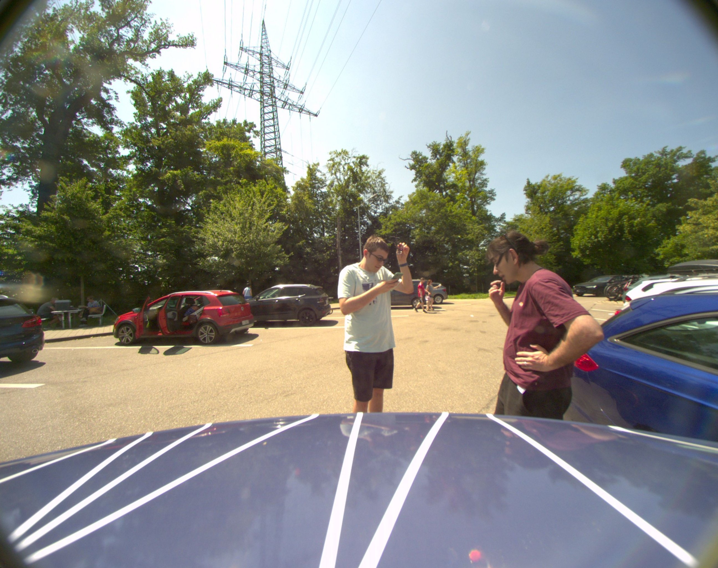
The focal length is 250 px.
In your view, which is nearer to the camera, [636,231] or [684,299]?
[684,299]

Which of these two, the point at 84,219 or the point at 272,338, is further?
the point at 84,219

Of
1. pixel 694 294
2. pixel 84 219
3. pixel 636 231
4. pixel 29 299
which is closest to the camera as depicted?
pixel 694 294

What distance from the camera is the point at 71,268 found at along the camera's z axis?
11663mm

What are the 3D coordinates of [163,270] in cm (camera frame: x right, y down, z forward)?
(-1485, -124, 1896)

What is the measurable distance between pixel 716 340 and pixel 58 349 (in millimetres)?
12510

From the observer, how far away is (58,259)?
1080 centimetres

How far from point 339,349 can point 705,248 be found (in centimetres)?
2413

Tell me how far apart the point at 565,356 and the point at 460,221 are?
31178mm

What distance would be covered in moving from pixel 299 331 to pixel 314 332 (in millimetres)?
594

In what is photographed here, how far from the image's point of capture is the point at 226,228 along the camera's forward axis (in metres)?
16.9

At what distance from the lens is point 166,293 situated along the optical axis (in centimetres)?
2007

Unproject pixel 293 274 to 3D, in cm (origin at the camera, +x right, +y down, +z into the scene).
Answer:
(-621, -114, 2326)

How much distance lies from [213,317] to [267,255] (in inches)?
375

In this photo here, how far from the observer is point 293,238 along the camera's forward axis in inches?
1026

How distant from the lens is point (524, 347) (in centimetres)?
125

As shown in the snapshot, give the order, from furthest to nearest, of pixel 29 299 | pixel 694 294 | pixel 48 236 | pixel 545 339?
1. pixel 29 299
2. pixel 48 236
3. pixel 694 294
4. pixel 545 339

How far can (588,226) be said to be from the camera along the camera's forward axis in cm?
2593

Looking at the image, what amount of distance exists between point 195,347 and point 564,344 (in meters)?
8.54

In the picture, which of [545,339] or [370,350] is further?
[370,350]

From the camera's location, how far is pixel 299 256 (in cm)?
2424

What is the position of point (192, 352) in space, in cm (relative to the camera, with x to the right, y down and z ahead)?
(-445, 174, 669)

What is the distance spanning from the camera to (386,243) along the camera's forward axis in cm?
2687
